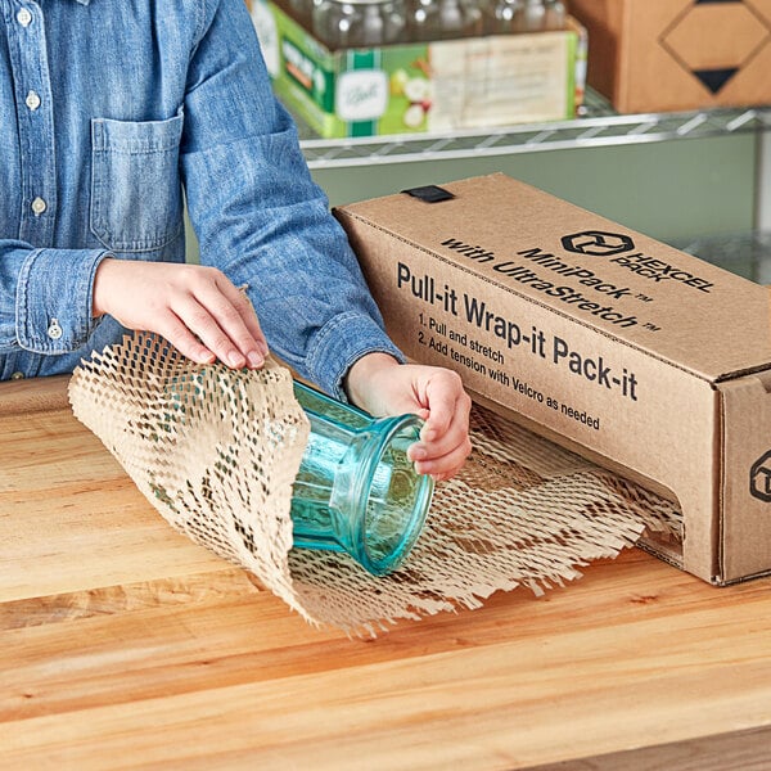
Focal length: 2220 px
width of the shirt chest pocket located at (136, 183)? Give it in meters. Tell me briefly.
roughly 0.1 meters

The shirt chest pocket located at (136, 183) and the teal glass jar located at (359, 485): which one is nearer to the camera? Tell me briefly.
The teal glass jar is closer.

